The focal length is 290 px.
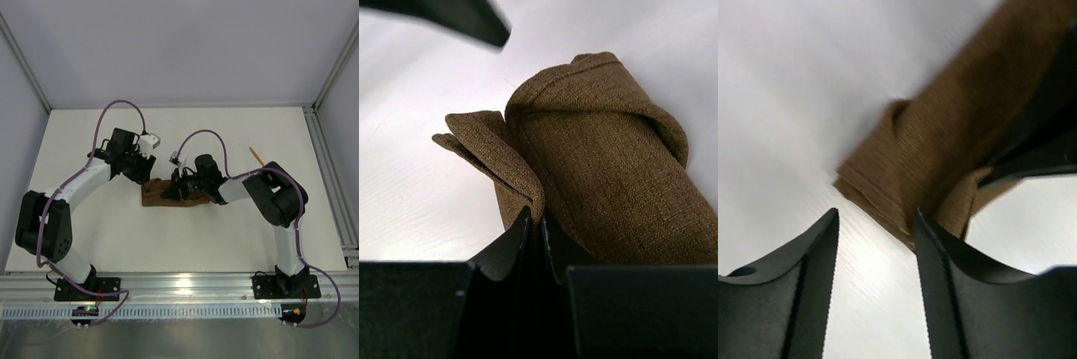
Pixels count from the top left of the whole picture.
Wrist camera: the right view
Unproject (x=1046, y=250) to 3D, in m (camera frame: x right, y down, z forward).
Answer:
(0.130, 0.062, 0.261)

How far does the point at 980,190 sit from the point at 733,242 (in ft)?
0.648

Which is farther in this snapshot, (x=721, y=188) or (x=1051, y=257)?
(x=1051, y=257)

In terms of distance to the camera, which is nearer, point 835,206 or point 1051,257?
point 835,206

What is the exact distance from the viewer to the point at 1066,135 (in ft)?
0.456

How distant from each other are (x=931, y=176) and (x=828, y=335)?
0.561ft

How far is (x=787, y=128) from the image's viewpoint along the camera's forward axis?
217mm

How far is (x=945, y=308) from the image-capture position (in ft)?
0.278

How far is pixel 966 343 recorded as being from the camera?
7.0cm

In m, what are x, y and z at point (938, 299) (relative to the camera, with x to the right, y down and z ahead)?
(0.013, 0.039, 0.096)

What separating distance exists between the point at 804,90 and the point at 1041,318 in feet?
0.690

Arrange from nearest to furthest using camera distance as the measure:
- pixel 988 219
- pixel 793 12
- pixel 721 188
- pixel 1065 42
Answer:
pixel 1065 42, pixel 793 12, pixel 721 188, pixel 988 219

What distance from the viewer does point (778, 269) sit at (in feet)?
0.243

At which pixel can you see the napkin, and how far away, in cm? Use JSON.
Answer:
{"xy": [941, 142], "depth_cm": 21.0}

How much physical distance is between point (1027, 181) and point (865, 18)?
0.584 ft

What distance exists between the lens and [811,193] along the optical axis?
0.229 metres

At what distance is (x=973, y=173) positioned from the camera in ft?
0.637

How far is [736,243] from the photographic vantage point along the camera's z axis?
23.1 centimetres
